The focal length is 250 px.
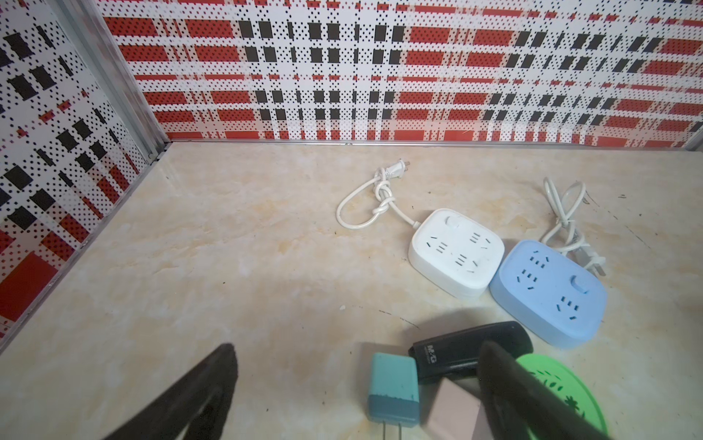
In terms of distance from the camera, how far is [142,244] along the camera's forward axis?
31.9 centimetres

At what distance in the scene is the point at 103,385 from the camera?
0.221 meters

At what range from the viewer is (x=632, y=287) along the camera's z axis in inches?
12.24

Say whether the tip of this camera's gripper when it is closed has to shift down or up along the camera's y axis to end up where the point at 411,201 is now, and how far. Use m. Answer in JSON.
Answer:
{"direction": "up", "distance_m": 0.074}

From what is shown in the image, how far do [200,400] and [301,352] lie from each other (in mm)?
186

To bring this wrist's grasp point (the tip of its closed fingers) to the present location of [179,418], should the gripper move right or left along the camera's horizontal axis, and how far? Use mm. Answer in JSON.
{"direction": "left", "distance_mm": 47}

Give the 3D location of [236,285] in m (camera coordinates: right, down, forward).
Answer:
(-0.141, 0.075, 0.288)

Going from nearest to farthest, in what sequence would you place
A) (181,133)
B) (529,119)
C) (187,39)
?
(187,39) < (181,133) < (529,119)

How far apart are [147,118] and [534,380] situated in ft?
2.067

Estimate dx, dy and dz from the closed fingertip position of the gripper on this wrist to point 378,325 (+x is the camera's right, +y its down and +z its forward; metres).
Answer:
(0.023, 0.057, 0.170)

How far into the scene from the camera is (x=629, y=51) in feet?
1.509

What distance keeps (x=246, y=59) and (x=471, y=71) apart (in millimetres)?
415

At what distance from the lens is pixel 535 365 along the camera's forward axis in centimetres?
19.9

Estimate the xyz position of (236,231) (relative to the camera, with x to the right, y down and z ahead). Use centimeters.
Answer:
(-16.7, 1.8, 34.0)

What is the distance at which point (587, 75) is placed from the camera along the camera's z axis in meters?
0.490

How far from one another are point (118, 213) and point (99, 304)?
0.140 metres

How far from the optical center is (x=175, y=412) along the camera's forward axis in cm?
6.5

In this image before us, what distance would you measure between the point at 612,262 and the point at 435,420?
331 millimetres

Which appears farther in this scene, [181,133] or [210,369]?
[181,133]

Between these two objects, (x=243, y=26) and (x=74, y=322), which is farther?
(x=243, y=26)

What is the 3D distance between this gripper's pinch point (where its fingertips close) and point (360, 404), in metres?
0.163

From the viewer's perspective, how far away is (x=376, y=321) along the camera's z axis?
0.268m

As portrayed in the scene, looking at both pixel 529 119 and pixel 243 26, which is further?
pixel 529 119

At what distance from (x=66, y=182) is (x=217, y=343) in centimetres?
33.8

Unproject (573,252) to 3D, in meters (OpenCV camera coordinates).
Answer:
(0.297, 0.045, 0.339)

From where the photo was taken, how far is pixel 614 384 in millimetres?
238

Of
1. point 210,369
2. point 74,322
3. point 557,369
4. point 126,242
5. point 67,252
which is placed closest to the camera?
point 210,369
